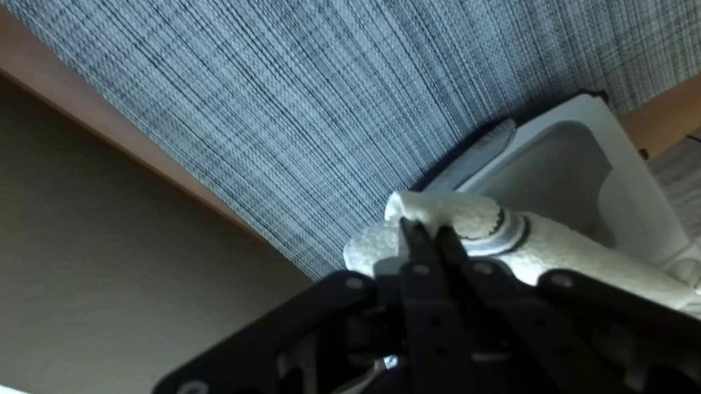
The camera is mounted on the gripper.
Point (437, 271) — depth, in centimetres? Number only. 12.7
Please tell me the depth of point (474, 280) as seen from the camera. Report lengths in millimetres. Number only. 124
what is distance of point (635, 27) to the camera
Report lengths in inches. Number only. 12.2
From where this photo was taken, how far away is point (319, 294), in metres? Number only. 0.115
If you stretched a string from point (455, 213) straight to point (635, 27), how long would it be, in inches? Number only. 9.1
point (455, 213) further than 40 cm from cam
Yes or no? no
